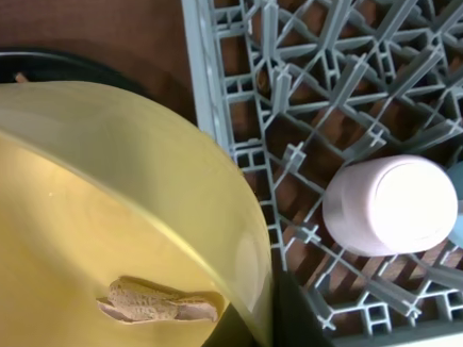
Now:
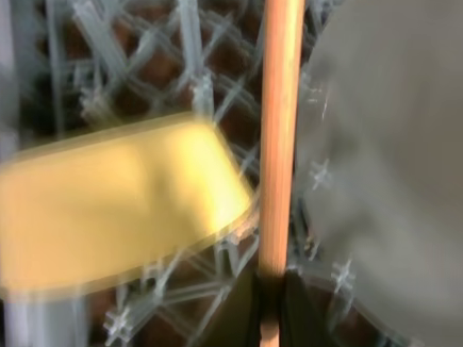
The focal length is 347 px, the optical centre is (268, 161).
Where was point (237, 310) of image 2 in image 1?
on the gripper
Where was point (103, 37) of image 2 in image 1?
out of view
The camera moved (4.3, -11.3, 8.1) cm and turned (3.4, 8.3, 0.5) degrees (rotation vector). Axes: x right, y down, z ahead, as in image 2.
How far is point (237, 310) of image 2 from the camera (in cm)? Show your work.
Same point in image 1: it moves with the camera, so can't triangulate
Estimated depth: about 7.0 cm
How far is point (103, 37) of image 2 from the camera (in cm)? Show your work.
Same point in image 1: out of view, so can't triangulate
Estimated depth: about 25.8 cm
